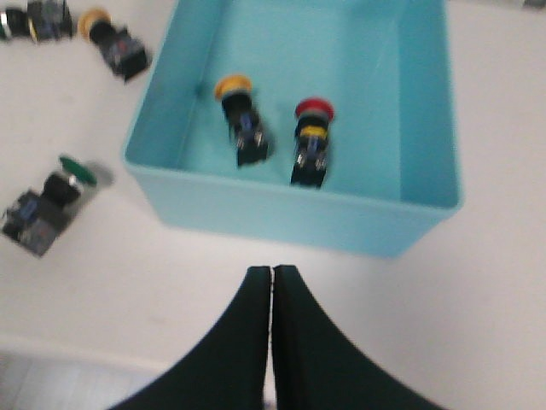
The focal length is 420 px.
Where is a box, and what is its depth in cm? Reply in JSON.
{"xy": [370, 55], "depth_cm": 50.2}
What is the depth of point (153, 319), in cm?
34.4
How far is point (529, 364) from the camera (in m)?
0.346
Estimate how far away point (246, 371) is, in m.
0.066
